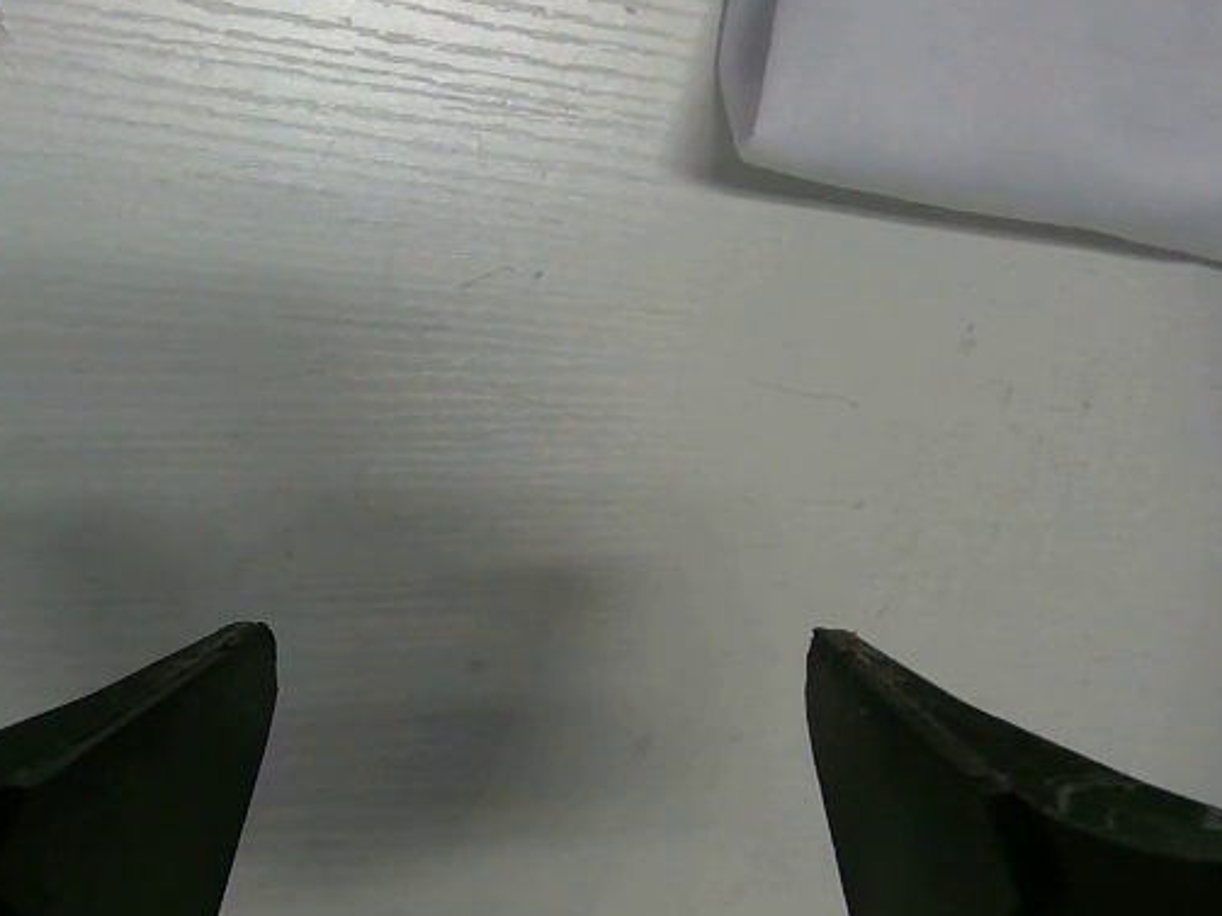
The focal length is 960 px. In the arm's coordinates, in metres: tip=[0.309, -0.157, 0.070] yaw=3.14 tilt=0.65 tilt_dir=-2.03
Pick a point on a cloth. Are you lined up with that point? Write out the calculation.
Cloth: at (1157, 95)
Going straight down, the gripper lands at: (461, 542)
Offset right in the picture ≈ 0.160 m
Offset up in the picture ≈ 0.090 m
Picture right, in the arm's axes = (cos(yaw), sin(yaw)) = (cos(3.14), sin(3.14)) = (-1.000, 0.002)
Picture up, in the arm's axes = (-sin(yaw), cos(yaw)) = (-0.002, -1.000)
Move = offset right · picture right + offset up · picture up = 0.160 · (-1.000, 0.002) + 0.090 · (-0.002, -1.000) = (-0.160, -0.090) m
Goal = tip + move = (0.309, -0.157) + (-0.160, -0.090) = (0.149, -0.247) m
Length of the move = √((-0.160)² + (-0.090)²) = 0.184 m
Lined up (within 0.02 m)? 0.184 ≥ 0.02, so no
